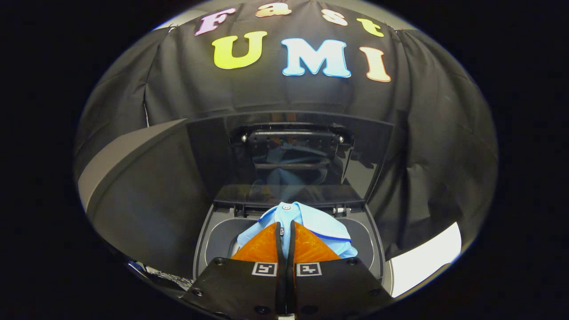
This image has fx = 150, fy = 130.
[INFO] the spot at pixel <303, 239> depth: 0.10 m
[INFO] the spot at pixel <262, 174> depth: 0.25 m
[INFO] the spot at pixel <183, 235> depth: 0.19 m
